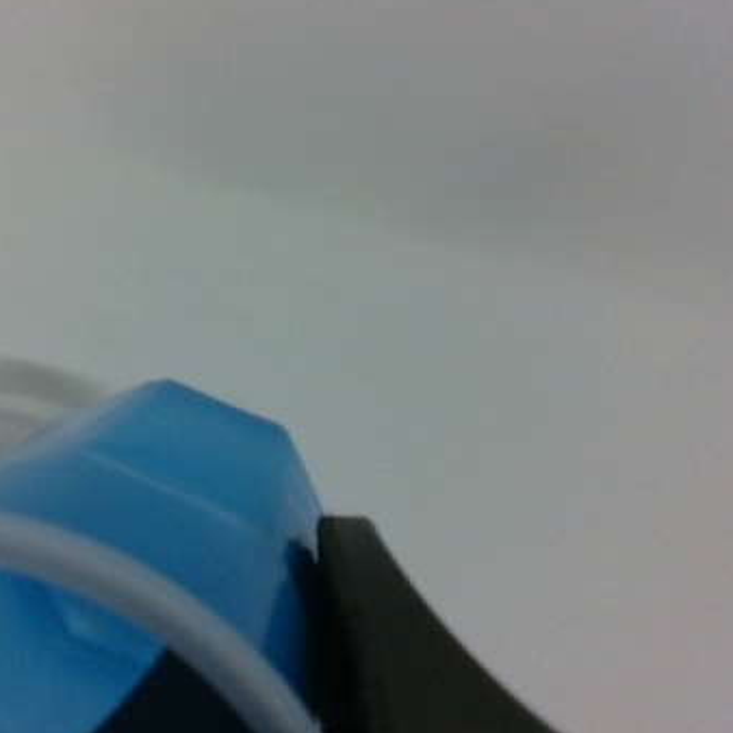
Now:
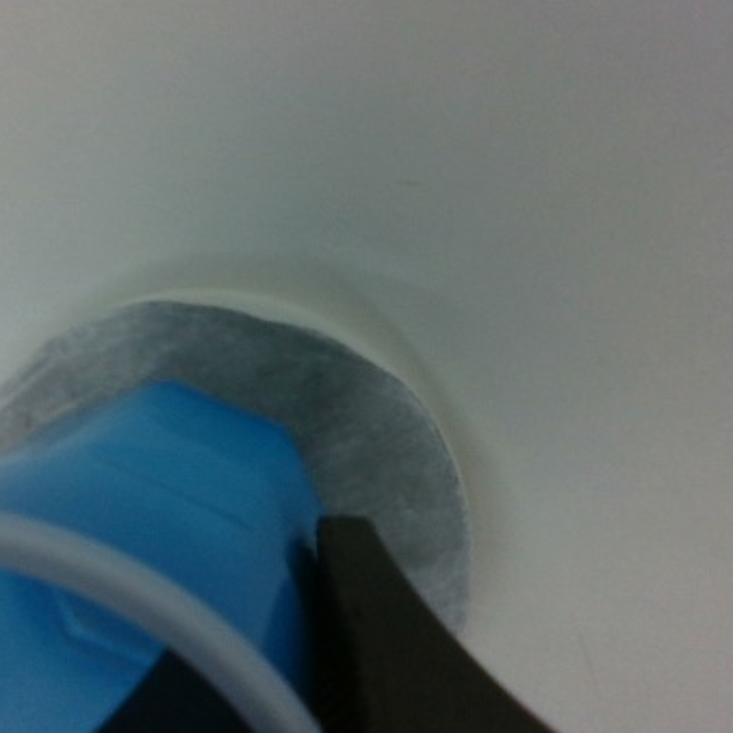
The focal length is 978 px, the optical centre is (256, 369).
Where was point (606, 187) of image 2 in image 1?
[245, 339]
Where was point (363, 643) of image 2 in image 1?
on the gripper
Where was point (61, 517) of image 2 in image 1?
moved
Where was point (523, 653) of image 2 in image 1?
hidden
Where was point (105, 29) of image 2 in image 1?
out of view
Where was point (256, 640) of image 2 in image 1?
on the gripper
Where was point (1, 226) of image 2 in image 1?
out of view
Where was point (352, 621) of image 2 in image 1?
on the gripper
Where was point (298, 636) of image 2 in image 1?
on the gripper
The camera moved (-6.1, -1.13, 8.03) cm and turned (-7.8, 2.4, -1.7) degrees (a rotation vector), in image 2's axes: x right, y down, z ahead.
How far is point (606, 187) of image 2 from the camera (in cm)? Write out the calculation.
Same point in image 1: (245, 339)
Lens distortion: small
Without the rotation = (245, 339) rotated by (7.8, -2.4, 1.7) degrees = (206, 203)
Disparity in x = 206 - 606 = -400 px
Pixels from centre = 206 - 256 = -50 px
Depth = (focal length × move right - pixels from centre × move ahead) / disparity = (978 × (-6.1) - (-50) × 8.03) / (-400) = (-5965.8 - (-401.5)) / (-400) = -5564.3 / (-400) = 13.9 cm
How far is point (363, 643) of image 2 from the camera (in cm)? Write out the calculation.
Same point in image 1: it moves with the camera, so can't triangulate
Depth ≈ 8.8 cm
